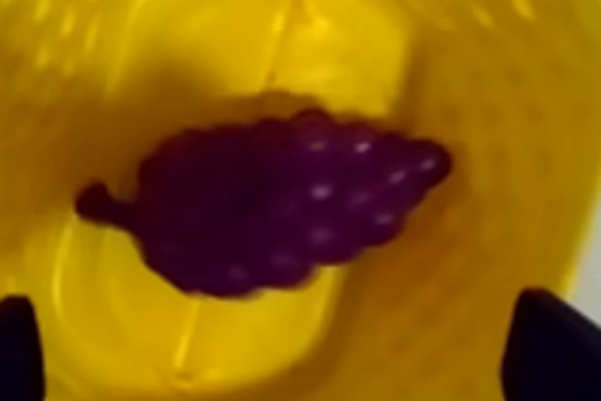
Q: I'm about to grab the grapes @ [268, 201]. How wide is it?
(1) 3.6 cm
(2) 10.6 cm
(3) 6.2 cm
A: 3
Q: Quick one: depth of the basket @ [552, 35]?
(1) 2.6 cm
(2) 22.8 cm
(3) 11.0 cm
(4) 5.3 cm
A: 2
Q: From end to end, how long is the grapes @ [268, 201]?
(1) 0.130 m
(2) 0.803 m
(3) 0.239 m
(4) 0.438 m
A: 1
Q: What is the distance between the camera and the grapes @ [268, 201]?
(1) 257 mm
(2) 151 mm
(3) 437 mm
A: 1
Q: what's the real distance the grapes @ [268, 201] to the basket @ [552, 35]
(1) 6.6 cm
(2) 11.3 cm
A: 2
